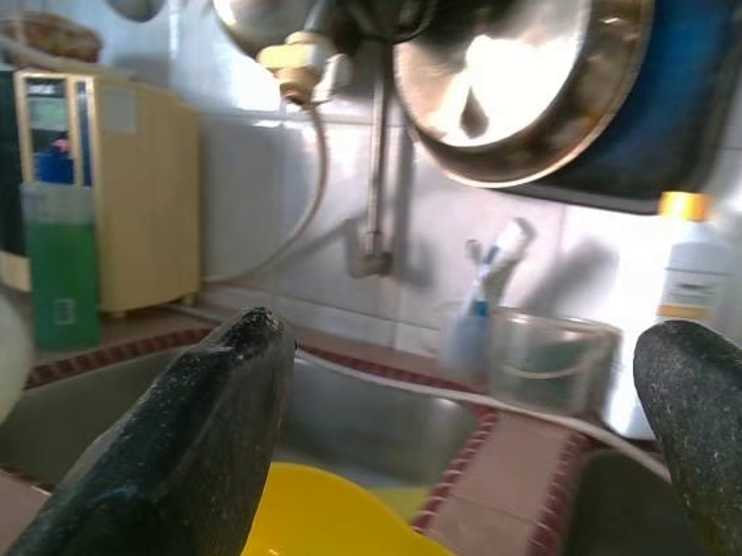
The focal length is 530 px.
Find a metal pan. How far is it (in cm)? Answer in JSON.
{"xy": [508, 84], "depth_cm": 48.6}
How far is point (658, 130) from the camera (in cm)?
47.5
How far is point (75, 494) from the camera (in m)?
0.054
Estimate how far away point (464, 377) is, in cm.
57.1
